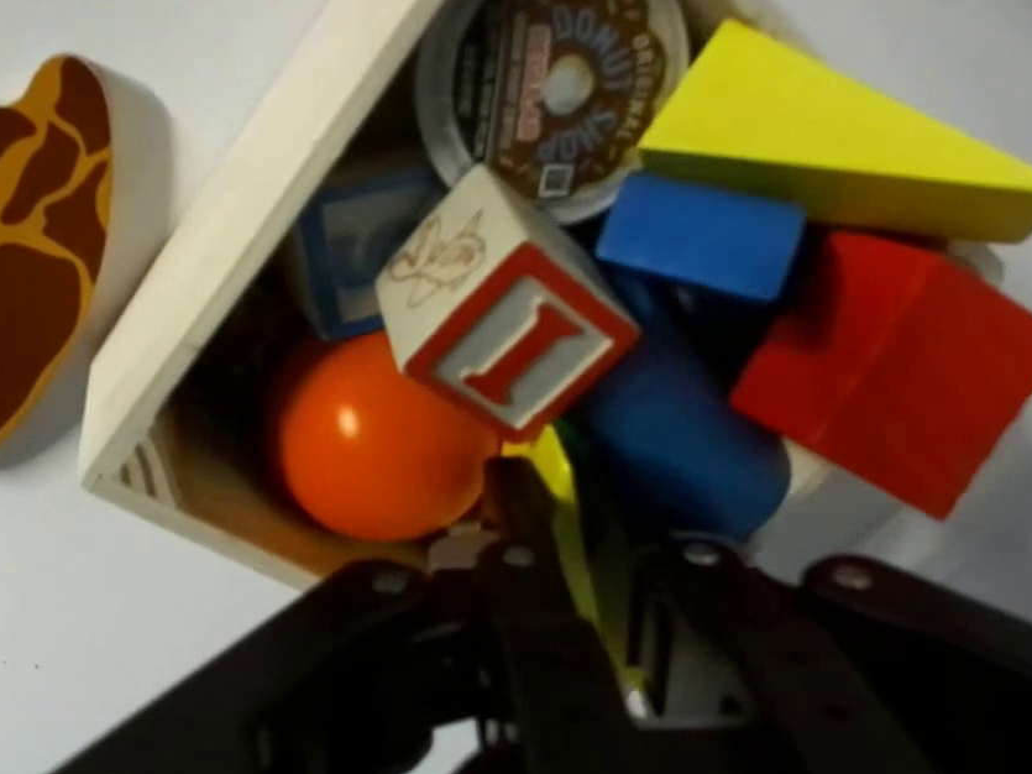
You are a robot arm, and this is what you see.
Question: depth from camera for the pod
a: 66 millimetres
b: 101 millimetres
c: 155 millimetres
d: 238 millimetres
Answer: c

Question: Which lies at a shorter distance from the camera: the orange ball or the yellow wedge?
a: the orange ball
b: the yellow wedge
Answer: b

Question: Tell me if the yellow wedge would slide into a 10 millimetres opening without touching the sides.
a: Yes
b: No
Answer: b

Question: Along the viewing direction, how far away is the red block near <899, 369>?
a: 151 millimetres
b: 433 millimetres
c: 256 millimetres
Answer: a

Question: Compute the depth of the letter block near <509, 304> in camera coordinates.
a: 298 millimetres
b: 143 millimetres
Answer: b

